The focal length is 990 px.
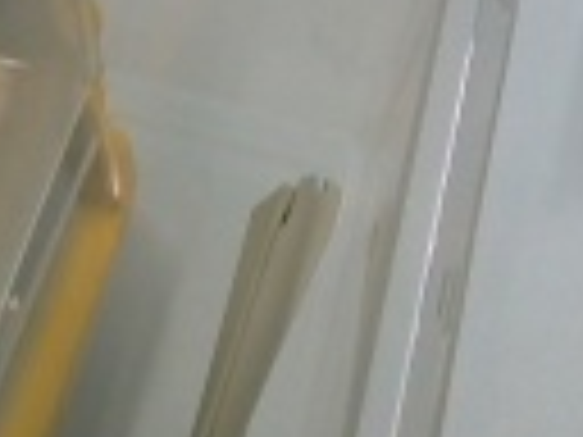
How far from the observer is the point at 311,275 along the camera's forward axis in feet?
0.676

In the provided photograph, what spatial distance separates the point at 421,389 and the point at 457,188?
0.029m

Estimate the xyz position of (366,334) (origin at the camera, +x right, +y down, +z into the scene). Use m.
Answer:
(0.010, 0.015, 0.136)

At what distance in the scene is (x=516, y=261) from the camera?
347mm

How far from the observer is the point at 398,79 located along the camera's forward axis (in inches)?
7.16

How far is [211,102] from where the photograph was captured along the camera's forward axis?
0.224 metres

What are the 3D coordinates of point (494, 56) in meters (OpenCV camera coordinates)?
(0.031, -0.025, 0.154)

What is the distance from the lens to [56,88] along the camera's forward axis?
0.619 feet

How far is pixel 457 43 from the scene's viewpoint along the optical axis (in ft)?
0.485

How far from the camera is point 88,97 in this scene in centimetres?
21.4

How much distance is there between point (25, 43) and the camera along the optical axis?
6.51 inches

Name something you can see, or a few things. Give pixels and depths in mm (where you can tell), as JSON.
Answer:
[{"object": "pulled-out clear drawer", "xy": [453, 116]}, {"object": "pale sticks", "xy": [261, 339], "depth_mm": 200}]

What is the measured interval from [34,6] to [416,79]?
0.220 feet
